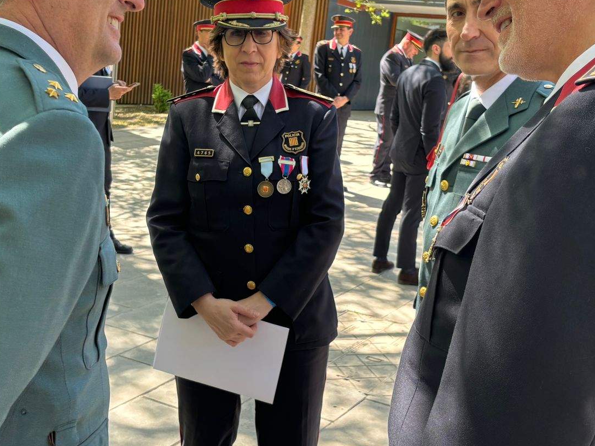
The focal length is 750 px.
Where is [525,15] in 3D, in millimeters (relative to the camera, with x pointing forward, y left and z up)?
(1294, -395, 361)

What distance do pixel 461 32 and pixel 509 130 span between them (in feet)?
1.67

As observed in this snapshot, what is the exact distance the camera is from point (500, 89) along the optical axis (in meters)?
2.86

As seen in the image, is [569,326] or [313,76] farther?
[313,76]

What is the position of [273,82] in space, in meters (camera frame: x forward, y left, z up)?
(2.98, 0.10, 0.57)

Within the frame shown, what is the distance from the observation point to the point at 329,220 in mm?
2764

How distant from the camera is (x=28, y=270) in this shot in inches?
42.8

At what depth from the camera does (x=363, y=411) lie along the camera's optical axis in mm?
4314

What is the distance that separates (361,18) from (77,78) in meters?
23.0

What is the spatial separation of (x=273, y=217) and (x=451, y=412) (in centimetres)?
173

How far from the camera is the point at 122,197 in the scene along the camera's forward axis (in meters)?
9.32

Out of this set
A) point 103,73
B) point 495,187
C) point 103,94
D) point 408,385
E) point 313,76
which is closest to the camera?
point 495,187

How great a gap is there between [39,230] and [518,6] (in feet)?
2.90

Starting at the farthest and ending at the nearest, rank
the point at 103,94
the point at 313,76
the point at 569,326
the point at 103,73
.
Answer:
the point at 313,76, the point at 103,73, the point at 103,94, the point at 569,326

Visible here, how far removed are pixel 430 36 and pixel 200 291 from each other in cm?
577

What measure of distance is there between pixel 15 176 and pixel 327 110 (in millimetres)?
2030

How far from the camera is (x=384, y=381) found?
4785 mm

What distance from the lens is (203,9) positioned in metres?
19.4

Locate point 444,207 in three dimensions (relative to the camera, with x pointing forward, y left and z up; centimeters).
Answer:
(280, -54, 6)

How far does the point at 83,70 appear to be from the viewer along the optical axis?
1.44 metres

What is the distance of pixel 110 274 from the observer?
53.0 inches

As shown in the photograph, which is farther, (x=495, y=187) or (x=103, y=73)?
(x=103, y=73)

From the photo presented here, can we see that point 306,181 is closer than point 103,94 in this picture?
Yes
